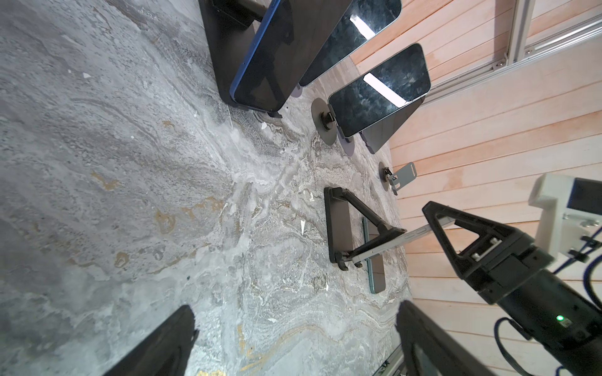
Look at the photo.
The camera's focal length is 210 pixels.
Question: tcp to the black stand at [338, 225] along the approach axis, how far
(in m)
Answer: 0.227 meters

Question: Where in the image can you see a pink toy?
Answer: Not found

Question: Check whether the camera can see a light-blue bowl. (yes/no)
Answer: No

Question: Do you see a phone anywhere? (yes/no)
Answer: Yes

